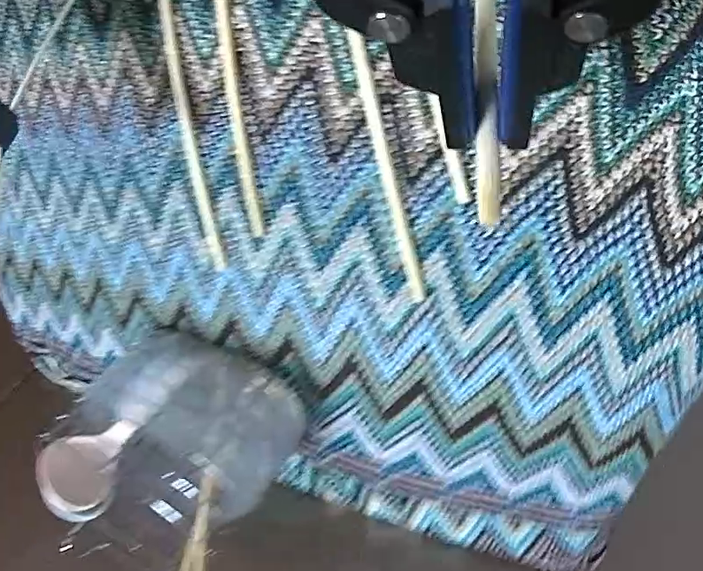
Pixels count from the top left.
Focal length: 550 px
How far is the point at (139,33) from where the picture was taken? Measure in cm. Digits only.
27.6
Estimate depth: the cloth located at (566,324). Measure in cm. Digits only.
25.8
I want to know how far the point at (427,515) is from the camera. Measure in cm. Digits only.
39.0
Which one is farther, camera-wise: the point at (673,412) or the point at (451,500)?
point at (451,500)
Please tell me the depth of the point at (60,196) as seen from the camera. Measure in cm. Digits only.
36.9
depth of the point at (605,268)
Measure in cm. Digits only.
23.5
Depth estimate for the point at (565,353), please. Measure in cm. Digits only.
26.7
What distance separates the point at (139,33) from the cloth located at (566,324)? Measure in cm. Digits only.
28.8
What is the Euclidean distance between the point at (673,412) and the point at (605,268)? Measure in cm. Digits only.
10.6
